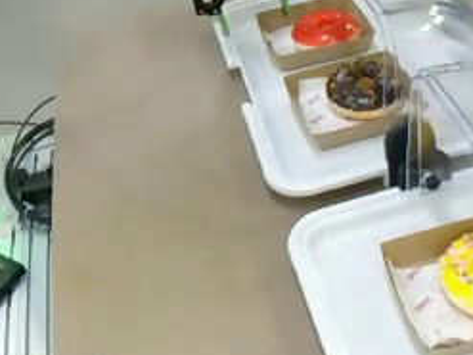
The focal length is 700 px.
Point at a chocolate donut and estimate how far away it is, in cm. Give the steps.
Position in the image: (364, 89)
Edges: (328, 98), (398, 78)
Size in pixels = sqrt((398 - 328)^2 + (98 - 78)^2) = 73 px
Physical size ≈ 8.9 cm
Distance = focal length * physical size / size in pixels = 700 * 8.9 / 73 = 85.3 cm
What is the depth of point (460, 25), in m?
0.625
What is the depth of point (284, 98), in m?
0.874
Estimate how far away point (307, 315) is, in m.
0.637
